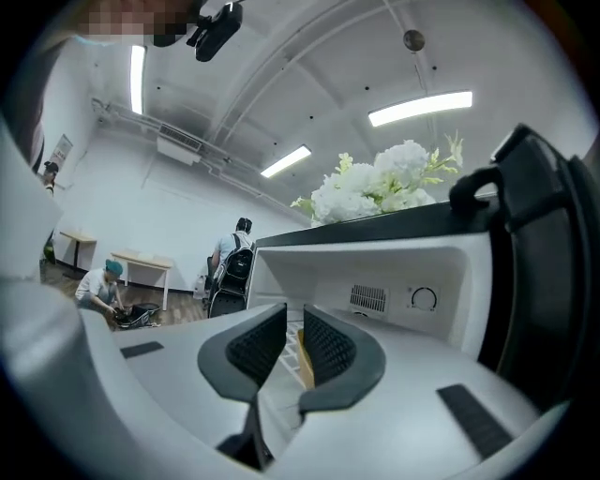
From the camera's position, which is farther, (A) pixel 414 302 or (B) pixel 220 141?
(B) pixel 220 141

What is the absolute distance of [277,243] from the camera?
0.251m

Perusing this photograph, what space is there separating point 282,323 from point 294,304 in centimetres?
31.9

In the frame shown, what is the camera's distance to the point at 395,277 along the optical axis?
243 mm

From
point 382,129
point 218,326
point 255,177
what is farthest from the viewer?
point 255,177

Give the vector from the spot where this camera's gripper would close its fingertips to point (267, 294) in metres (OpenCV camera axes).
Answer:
(-0.072, 0.101, 0.241)

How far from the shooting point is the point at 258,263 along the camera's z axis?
0.345 meters

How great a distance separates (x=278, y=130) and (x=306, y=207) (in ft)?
10.306

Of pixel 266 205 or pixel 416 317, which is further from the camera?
pixel 266 205

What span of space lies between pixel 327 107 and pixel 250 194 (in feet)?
9.016

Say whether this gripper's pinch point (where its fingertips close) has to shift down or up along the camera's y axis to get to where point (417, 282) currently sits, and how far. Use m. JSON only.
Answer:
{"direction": "down", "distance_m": 0.032}

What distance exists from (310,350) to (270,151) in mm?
3710

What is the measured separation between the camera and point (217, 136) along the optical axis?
7.697 feet

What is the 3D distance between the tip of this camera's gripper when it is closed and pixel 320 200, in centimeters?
13.1

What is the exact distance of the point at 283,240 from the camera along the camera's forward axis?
9.26 inches

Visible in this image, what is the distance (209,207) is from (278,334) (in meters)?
3.650

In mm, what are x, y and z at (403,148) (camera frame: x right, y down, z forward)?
(113, -94, 118)

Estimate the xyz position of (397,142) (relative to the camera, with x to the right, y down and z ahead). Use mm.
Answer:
(2020, -1896, 2247)

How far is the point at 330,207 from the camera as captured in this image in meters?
0.156

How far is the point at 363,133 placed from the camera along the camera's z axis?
90.25 inches

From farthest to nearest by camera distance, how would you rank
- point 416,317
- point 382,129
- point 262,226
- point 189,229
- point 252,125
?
point 262,226, point 189,229, point 252,125, point 382,129, point 416,317

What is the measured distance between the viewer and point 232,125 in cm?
213.8

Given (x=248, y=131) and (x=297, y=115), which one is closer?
(x=297, y=115)

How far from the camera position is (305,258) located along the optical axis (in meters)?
0.239

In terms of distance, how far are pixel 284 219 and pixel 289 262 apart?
13.440ft

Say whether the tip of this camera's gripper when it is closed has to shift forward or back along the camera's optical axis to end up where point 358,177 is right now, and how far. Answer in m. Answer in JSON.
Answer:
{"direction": "forward", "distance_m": 0.040}

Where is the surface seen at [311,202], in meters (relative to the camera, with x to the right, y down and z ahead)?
(0.021, -0.051, 0.212)
